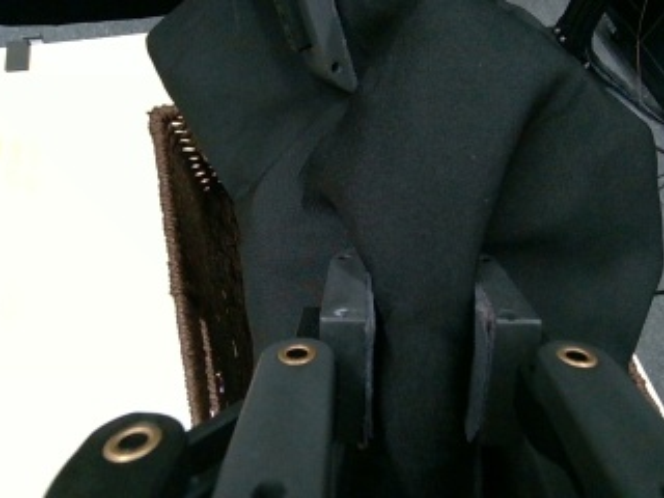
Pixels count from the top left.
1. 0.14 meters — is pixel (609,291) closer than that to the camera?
Yes
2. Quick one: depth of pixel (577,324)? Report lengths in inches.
The range from the camera to pixel (577,324) is 4 inches.
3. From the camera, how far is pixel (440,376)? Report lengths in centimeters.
In this image, the depth of pixel (440,376) is roughly 8 centimeters.
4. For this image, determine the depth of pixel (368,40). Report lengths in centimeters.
Looking through the camera, pixel (368,40) is about 14 centimeters away.
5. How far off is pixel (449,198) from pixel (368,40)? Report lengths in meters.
The distance from pixel (368,40) to pixel (449,198) is 0.08 meters.
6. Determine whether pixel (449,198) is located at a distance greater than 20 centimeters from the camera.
No
